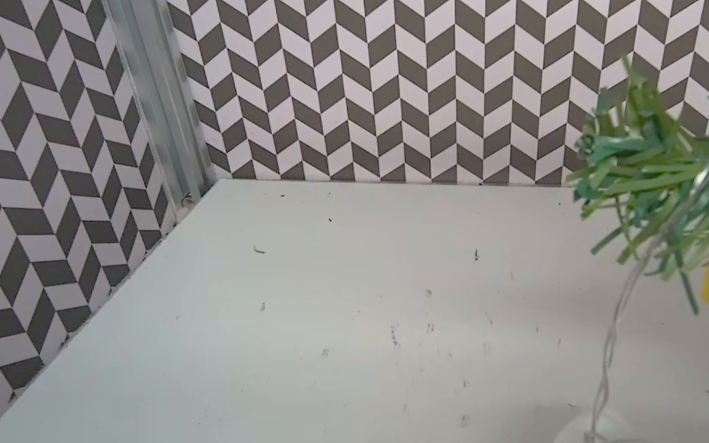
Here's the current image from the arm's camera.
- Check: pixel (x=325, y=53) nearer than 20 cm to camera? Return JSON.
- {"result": false}
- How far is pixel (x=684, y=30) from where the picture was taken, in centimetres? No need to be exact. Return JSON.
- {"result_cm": 41}
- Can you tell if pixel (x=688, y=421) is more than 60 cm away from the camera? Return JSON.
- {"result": false}
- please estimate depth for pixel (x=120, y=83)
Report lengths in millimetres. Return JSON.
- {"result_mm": 501}
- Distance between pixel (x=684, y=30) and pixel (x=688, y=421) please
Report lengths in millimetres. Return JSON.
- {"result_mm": 318}
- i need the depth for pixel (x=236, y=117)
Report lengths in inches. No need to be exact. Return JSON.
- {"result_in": 21}
